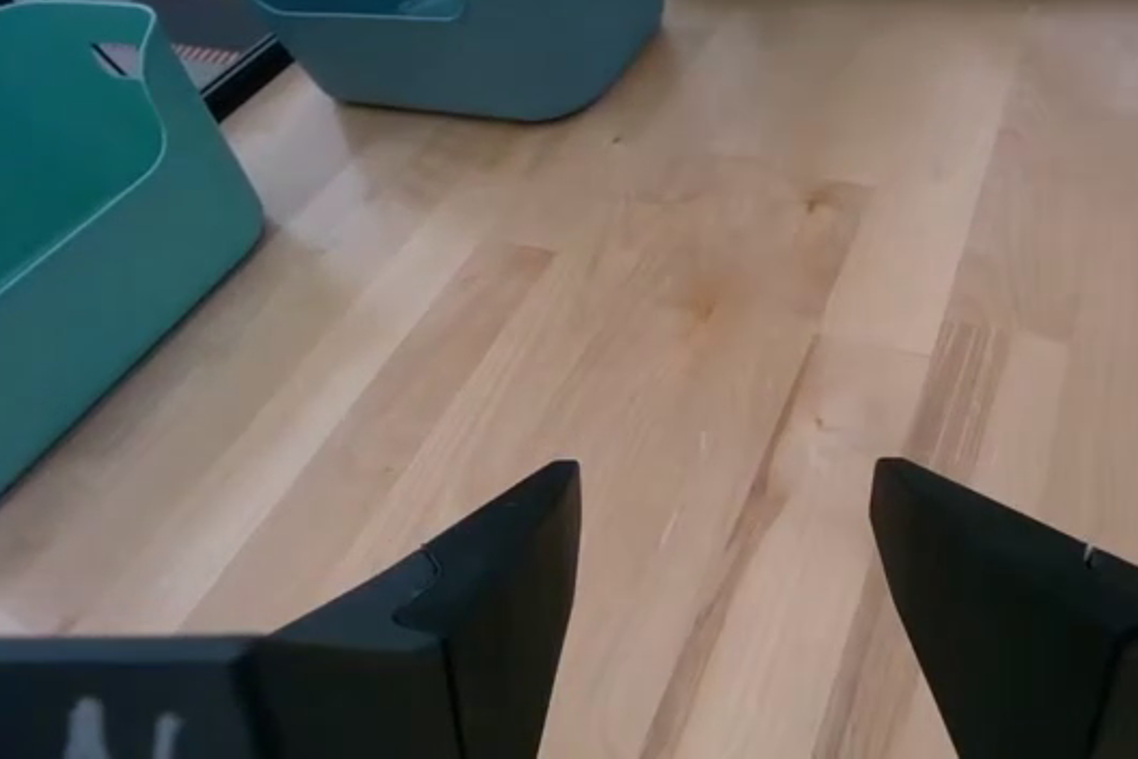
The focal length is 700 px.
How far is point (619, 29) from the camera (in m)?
0.417
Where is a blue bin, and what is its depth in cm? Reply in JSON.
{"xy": [511, 50], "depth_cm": 39.1}
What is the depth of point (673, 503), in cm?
26.0
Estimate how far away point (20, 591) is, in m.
0.293
